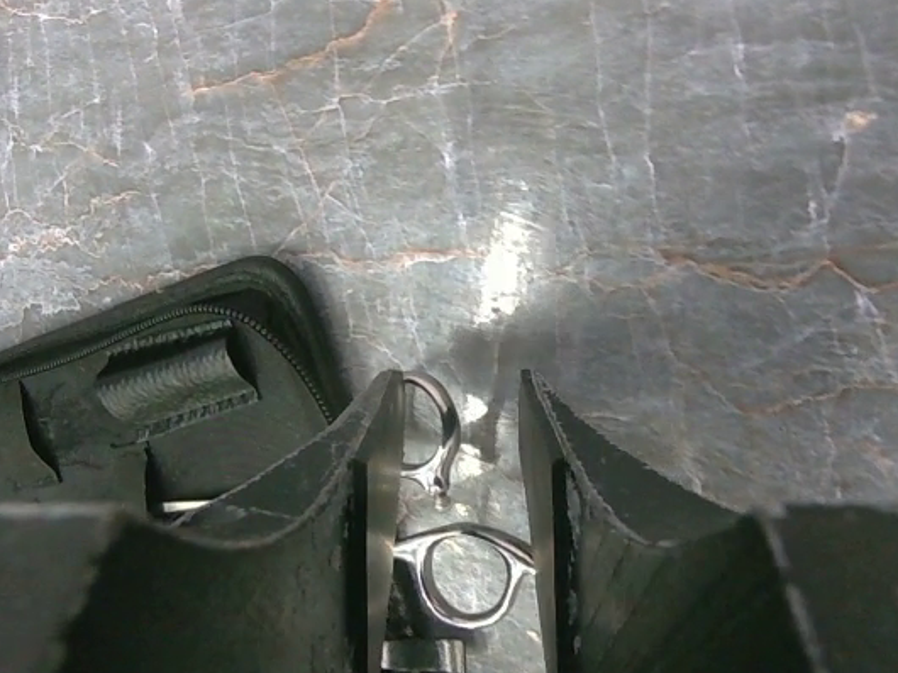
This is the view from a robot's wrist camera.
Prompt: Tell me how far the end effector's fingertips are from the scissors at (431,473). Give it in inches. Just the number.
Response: 1.3

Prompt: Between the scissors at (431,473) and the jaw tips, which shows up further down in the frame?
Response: the scissors at (431,473)

